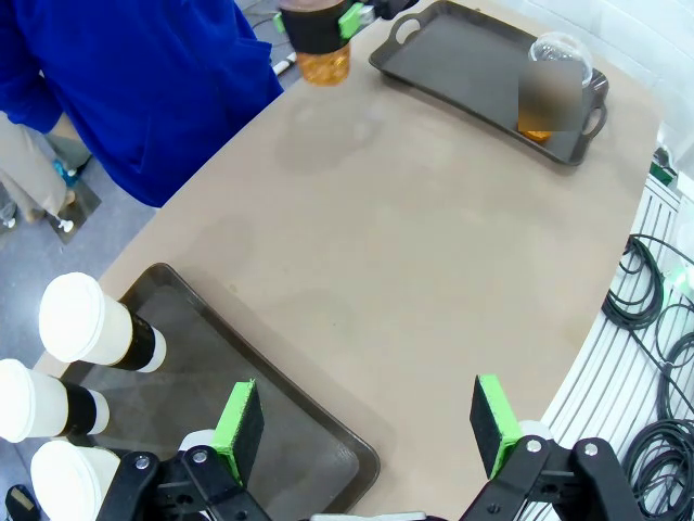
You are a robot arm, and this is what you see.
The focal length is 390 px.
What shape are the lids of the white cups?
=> The lids are round.
Please tell me the depth of the spot at x=43, y=454 as seen from the camera. Use centimeters.
=> 26.5
what is the distance from camera to the spot at x=383, y=77 minus the distance to the spot at x=574, y=217
Use centimeters.
=> 12.0
Looking at this photo, is the spot at x=447, y=221 or the spot at x=465, y=453 farther from where the picture was taken?
=> spot at x=447, y=221
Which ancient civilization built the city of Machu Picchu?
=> The Inca
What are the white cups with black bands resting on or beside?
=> They are on or beside a dark tray at the table's edge.
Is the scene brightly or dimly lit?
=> Brightly lit
How far does the camera sit from the bare table at x=434, y=272? Use centimeters.
=> 48.4
